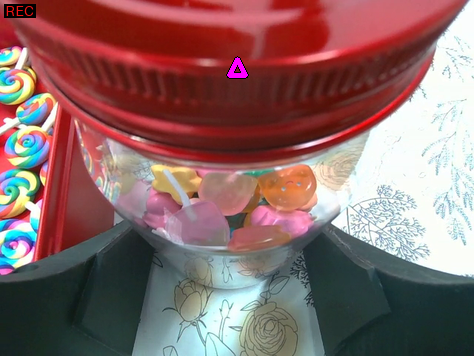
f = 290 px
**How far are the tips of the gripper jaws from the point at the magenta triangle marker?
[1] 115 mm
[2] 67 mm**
1

